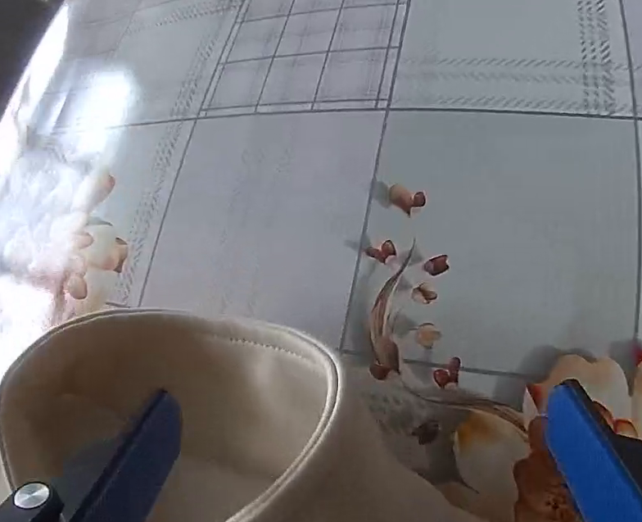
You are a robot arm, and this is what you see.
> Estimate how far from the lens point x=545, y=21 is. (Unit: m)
0.185 m
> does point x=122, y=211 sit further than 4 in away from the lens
yes
